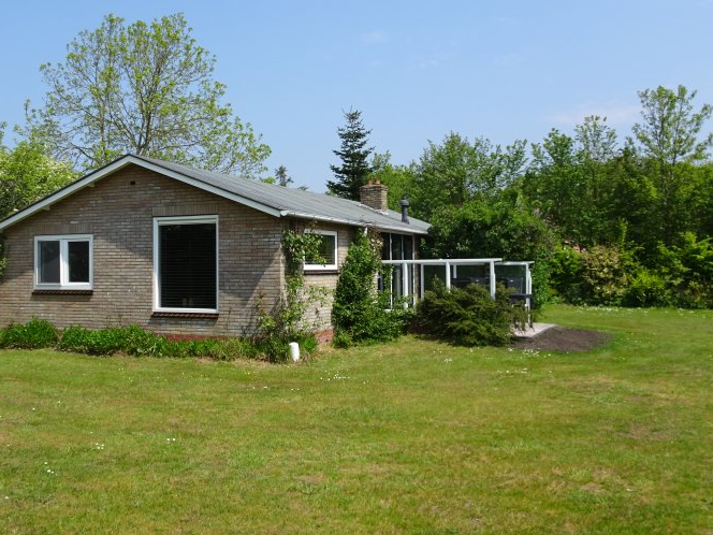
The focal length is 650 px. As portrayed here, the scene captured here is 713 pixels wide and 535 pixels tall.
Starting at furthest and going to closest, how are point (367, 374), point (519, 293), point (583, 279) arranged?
point (583, 279), point (519, 293), point (367, 374)

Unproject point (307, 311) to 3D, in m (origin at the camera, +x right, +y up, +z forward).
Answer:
(-1.08, -0.95, 14.22)

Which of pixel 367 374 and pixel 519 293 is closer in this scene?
pixel 367 374

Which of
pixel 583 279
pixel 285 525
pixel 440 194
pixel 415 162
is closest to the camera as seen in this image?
pixel 285 525

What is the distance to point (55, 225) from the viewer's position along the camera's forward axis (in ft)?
50.5

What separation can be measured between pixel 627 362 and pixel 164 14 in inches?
1161

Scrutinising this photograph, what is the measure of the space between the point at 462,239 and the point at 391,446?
14809mm

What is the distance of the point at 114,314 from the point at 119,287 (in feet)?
2.07

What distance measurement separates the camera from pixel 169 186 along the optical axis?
14359 mm

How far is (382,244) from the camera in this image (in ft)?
61.0

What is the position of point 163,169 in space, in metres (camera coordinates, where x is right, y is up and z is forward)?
(-4.28, 2.18, 14.14)

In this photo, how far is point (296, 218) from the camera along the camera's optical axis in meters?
13.9

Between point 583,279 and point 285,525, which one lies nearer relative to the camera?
point 285,525

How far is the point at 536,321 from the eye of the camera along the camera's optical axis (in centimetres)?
1964

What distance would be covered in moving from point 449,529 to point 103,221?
1243 centimetres

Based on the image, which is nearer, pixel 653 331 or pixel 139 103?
pixel 653 331

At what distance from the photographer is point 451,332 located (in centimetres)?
1558

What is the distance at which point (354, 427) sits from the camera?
7822 millimetres

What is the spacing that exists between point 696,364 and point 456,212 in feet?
33.3

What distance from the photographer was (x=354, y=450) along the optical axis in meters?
6.83

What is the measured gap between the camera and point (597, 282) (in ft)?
93.2

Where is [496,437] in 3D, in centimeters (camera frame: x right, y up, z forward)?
(154, -188, 737)

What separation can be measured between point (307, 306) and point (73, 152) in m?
24.7
